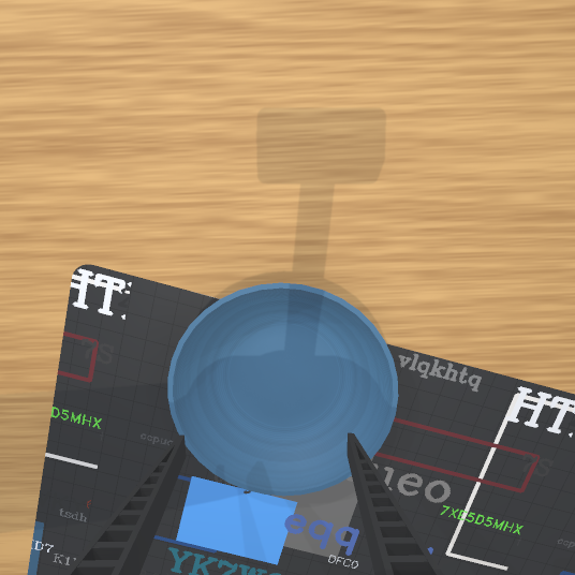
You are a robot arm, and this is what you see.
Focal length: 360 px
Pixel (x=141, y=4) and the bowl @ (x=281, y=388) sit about twenty-four centimetres from each other.
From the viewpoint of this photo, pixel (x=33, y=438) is twenty-five centimetres away.
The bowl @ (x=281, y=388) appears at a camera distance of twenty-four centimetres.
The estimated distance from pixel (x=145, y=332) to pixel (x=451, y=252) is twenty centimetres.
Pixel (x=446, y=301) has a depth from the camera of twenty-three centimetres.
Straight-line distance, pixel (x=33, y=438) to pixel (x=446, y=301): thirty centimetres.
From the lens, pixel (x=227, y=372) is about twenty-four centimetres away.
